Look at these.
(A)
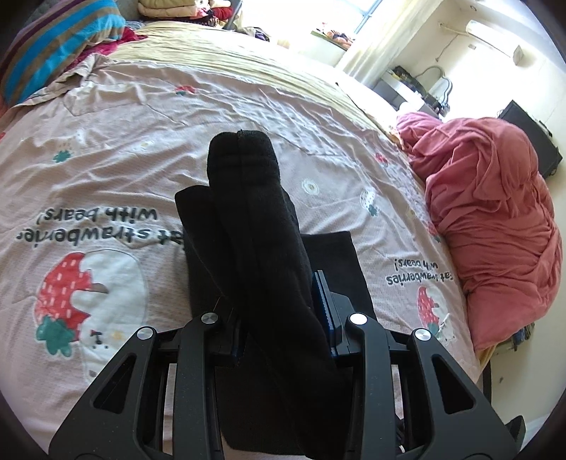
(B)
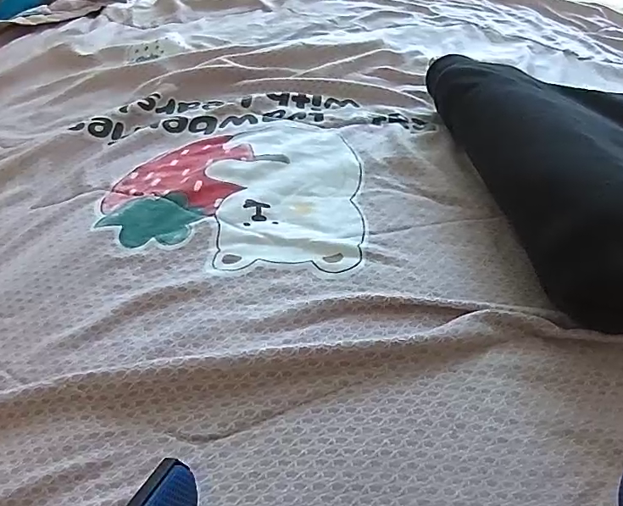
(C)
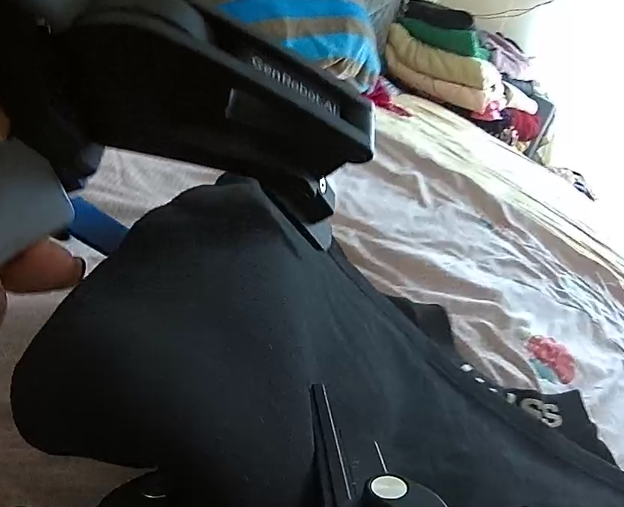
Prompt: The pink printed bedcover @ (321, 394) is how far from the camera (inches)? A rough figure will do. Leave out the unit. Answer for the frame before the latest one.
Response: 7

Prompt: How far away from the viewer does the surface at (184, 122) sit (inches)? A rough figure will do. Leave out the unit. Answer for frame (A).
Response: 13

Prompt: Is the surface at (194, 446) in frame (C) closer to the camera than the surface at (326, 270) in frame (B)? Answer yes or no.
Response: yes

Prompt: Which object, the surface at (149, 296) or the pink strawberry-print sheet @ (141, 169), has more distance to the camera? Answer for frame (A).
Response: pink strawberry-print sheet @ (141, 169)

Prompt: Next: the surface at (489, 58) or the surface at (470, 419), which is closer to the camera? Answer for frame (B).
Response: surface at (470, 419)

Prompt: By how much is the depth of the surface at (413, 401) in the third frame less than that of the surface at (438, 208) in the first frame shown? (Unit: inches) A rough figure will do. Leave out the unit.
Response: 13

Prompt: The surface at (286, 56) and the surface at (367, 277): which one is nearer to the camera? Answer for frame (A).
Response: surface at (367, 277)

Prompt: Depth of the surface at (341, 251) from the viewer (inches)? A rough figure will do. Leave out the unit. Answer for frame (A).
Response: 12

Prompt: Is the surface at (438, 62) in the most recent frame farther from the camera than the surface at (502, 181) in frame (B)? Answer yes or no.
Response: yes

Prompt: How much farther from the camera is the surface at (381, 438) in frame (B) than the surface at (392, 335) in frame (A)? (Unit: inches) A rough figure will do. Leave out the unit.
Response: 4

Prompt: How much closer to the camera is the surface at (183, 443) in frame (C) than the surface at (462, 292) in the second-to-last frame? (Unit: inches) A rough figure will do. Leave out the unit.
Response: 6

